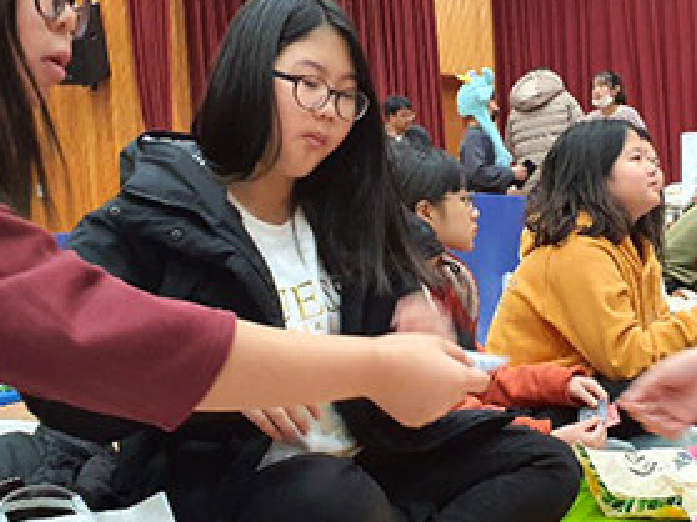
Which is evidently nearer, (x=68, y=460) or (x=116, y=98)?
(x=68, y=460)

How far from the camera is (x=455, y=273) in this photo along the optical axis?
140 inches

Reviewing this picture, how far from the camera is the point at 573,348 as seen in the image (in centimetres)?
319

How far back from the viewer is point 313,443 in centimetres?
235

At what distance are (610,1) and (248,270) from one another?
8.36 m

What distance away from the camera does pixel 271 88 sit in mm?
2256

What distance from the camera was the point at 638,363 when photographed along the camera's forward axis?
3.02m

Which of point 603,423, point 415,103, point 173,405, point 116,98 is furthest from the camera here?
point 415,103

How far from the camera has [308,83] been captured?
7.32ft

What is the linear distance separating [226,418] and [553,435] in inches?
29.5

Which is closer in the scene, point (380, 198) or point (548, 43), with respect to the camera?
point (380, 198)

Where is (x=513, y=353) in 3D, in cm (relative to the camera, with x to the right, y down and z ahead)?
(41, 23, 326)

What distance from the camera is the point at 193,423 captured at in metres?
2.23

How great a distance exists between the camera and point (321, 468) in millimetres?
2184

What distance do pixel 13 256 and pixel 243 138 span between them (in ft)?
4.19

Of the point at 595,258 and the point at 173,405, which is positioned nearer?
the point at 173,405

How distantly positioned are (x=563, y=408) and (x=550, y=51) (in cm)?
751

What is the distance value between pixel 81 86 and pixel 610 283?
476 centimetres

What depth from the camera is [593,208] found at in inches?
124

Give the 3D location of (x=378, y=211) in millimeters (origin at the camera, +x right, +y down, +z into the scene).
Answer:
(55, -89, 2385)

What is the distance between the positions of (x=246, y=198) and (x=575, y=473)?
2.73 feet

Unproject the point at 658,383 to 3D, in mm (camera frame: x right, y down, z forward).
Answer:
(353, 139, 1472)

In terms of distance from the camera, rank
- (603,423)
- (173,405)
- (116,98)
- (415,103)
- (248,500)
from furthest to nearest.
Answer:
1. (415,103)
2. (116,98)
3. (603,423)
4. (248,500)
5. (173,405)
